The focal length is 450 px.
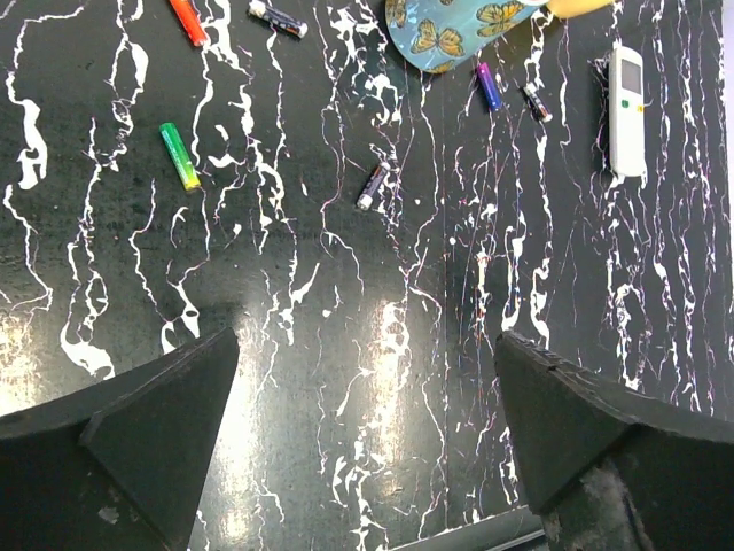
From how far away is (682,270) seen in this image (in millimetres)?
575

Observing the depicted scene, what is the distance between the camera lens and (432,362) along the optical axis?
1.271ft

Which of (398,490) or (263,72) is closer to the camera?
(263,72)

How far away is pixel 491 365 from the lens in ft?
1.373

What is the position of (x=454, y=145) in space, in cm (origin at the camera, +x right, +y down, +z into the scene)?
(7.8, -12.2, 40.6)

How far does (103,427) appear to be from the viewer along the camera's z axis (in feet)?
0.244

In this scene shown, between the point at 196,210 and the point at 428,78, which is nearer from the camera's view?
the point at 196,210

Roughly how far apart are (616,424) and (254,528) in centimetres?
30.6

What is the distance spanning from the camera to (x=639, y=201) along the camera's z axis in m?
0.536

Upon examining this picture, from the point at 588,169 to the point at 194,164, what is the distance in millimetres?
413

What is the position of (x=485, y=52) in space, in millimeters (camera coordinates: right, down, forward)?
(113, -219, 428)

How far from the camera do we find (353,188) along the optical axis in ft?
1.170

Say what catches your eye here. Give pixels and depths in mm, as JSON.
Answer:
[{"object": "worktop", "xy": [103, 264], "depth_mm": 275}]

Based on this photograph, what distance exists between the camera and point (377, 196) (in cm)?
36.7

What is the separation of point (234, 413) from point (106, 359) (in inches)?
3.49

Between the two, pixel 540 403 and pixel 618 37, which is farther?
pixel 618 37

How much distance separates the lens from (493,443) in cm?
41.7

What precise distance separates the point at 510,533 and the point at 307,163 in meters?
0.391
